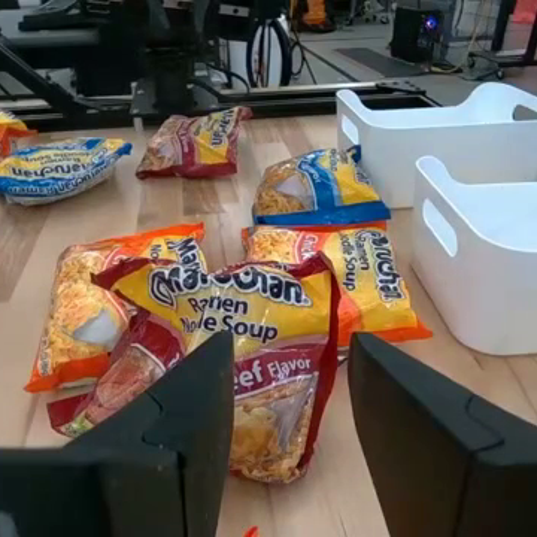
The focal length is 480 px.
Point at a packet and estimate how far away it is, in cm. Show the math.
Position in the image: (316, 191)
Edges: (257, 192), (370, 183)
Span in the image = √((370 − 257)² + (192 − 183)²) = 113 px
True span ≈ 9.7 cm
Depth = focal length × true span ÷ span in the image = 480 × 9.7 ÷ 113 = 41.2 cm
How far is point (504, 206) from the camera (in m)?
0.38
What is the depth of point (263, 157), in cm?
58.7
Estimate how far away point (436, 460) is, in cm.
6.6
